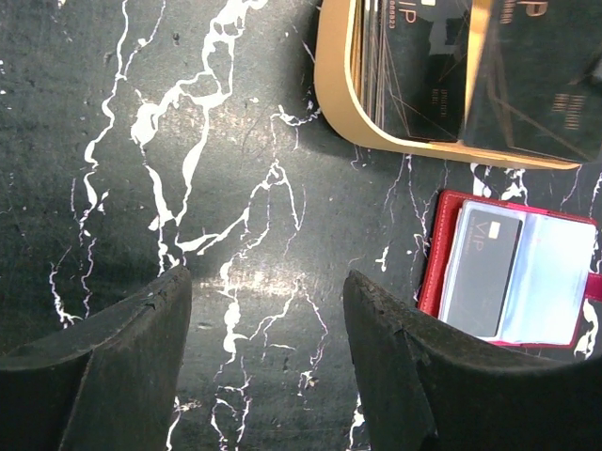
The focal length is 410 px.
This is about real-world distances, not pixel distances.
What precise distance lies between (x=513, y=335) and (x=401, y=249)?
0.387 feet

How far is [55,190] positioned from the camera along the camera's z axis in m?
0.181

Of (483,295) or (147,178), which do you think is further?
(483,295)

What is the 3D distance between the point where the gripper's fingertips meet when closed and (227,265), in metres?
0.076

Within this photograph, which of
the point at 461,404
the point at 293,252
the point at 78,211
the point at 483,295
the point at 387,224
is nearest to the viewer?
the point at 461,404

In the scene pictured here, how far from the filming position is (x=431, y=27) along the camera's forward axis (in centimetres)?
21.6

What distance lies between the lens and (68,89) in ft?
0.584

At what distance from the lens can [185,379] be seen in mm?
218

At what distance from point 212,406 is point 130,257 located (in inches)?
3.84

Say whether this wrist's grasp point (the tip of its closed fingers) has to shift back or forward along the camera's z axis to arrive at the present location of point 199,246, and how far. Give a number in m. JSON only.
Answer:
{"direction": "forward", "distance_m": 0.063}

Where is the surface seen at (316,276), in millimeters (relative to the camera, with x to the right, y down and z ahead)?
(9, 30, 243)

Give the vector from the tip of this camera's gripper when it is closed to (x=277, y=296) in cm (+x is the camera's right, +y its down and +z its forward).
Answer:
(0.0, 2.2, 8.6)

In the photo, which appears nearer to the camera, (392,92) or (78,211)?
(78,211)

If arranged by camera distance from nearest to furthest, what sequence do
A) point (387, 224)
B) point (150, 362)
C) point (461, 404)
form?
point (461, 404) < point (150, 362) < point (387, 224)

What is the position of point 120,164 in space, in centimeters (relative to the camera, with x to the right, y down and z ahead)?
(-8.7, -2.9, 19.1)

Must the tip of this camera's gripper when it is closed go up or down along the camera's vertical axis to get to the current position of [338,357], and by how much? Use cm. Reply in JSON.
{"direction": "down", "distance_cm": 6.4}

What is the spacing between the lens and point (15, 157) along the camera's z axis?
0.566 ft

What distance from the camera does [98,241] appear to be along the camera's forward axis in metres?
0.191

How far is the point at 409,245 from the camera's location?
0.878 ft

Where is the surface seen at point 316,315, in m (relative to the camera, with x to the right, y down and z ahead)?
(0.009, 0.054, 0.246)

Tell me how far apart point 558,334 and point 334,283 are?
0.648ft

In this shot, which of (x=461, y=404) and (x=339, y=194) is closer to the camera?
(x=461, y=404)

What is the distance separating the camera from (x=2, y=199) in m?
0.172

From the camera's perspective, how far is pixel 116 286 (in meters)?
0.197

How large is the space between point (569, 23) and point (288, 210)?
0.500 ft

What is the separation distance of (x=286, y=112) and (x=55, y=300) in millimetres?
151

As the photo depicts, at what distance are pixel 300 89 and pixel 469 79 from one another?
9.4 centimetres
